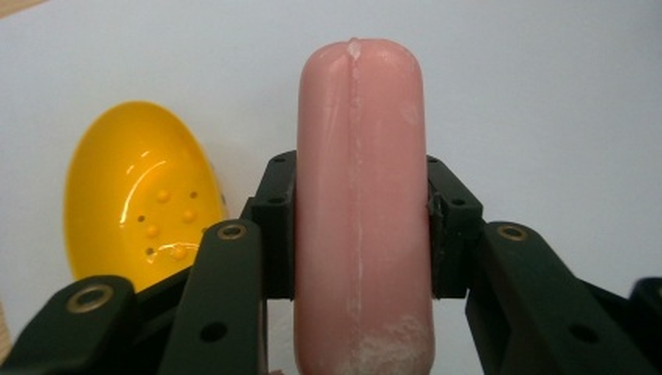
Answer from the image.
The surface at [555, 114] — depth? 25.0 cm
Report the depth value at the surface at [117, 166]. 18.9 cm
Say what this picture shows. A dark gripper holds a rounded pink bar above a white surface, with a yellow oval dish to the left.
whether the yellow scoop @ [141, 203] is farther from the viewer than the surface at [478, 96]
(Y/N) N
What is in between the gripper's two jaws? A pink bar with rounded ends
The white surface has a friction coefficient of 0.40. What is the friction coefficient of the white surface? 0.40
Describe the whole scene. A pink bar with a seam down its middle and some whitish marks is held between the dark jaws of a gripper. To the left, a shiny yellow oval dish with small holes and bumps sits on a plain white surface. A bit of a tan, wood-like surface shows at the left edge.
